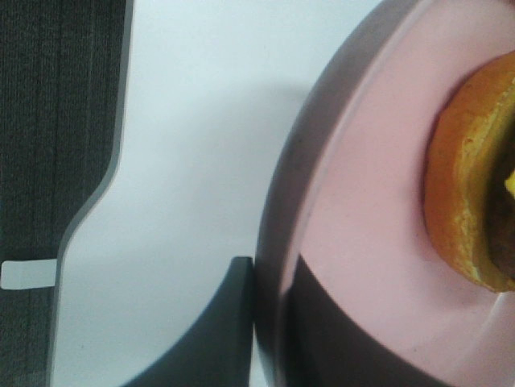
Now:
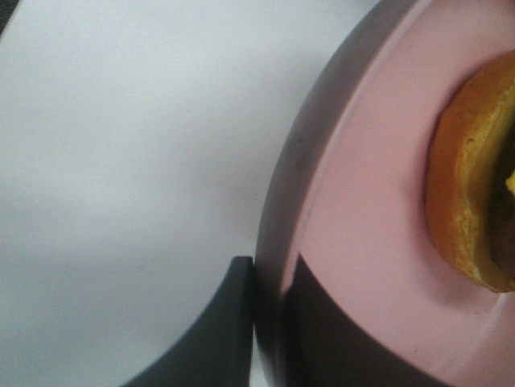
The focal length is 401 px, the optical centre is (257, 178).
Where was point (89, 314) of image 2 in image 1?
[248, 225]
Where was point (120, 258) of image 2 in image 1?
[256, 181]
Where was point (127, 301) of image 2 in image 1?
hidden
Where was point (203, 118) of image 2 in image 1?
[282, 57]
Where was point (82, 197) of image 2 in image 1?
[221, 143]
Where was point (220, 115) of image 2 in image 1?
[292, 52]
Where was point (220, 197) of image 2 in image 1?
hidden
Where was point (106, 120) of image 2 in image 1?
[221, 81]
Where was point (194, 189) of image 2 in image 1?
[289, 115]
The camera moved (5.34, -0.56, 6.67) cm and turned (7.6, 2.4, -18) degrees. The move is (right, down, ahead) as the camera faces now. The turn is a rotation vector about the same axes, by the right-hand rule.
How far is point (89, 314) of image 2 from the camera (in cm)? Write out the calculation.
Same point in image 1: (248, 225)
Lens distortion: small
Corrected for the turn = (248, 225) rotated by (-7.6, -2.4, 18) degrees = (208, 271)
Parallax in x = 208 - 89 = 119 px
Pixels from centre = 208 - 257 = -49 px
Depth = (focal length × move right - pixels from centre × move ahead) / parallax = (401 × 5.34 - (-49) × 6.67) / 119 = (2141.34 - (-326.83)) / 119 = 2468.17 / 119 = 20.7 cm
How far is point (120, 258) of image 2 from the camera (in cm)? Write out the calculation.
Same point in image 1: (256, 181)
Lens distortion: small
Corrected for the turn = (256, 181) rotated by (-7.6, -2.4, 18) degrees = (230, 231)
Parallax in x = 230 - 120 = 110 px
Pixels from centre = 230 - 257 = -27 px
Depth = (focal length × move right - pixels from centre × move ahead) / parallax = (401 × 5.34 - (-27) × 6.67) / 110 = (2141.34 - (-180.09)) / 110 = 2321.43 / 110 = 21.1 cm
